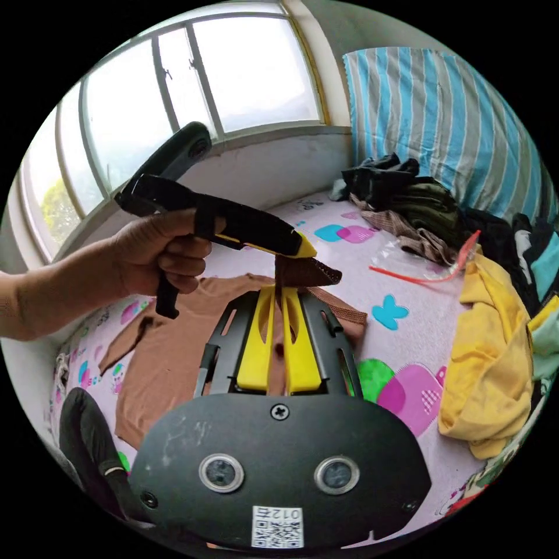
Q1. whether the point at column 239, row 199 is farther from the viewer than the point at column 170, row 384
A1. yes

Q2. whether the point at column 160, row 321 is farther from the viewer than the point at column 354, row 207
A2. no

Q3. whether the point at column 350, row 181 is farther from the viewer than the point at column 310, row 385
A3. yes

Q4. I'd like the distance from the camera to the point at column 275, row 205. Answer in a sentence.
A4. The point at column 275, row 205 sits about 1013 millimeters away.

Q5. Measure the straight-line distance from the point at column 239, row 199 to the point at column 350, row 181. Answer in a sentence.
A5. The distance is about 631 millimeters.

